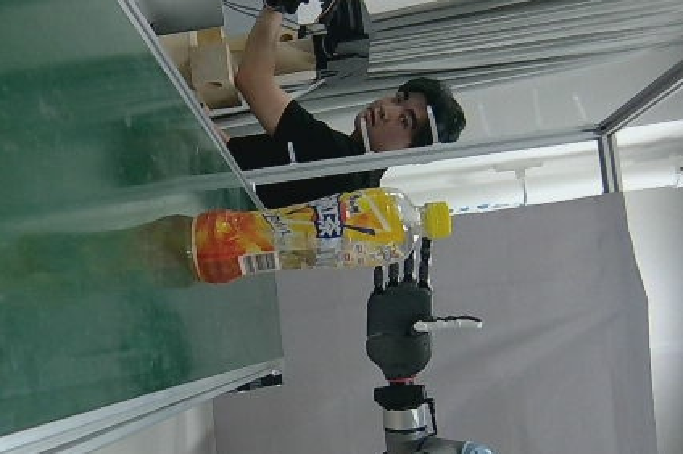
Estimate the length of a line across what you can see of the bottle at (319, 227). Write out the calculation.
Physical size ≈ 6.1 cm
Opposite edges: (316, 200), (325, 266)
Size in pixels = √((325 - 316)² + (266 - 200)²) = 67 px
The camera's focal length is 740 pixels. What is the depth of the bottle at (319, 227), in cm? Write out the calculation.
Depth = focal length × physical size / size in pixels = 740 × 6.1 / 67 = 67.4 cm
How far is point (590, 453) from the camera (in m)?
1.539
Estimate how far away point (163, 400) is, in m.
0.487
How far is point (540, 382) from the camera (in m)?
1.565
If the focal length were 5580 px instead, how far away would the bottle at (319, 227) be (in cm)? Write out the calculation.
Depth = focal length × physical size / size in pixels = 5580 × 6.1 / 67 = 508.0 cm
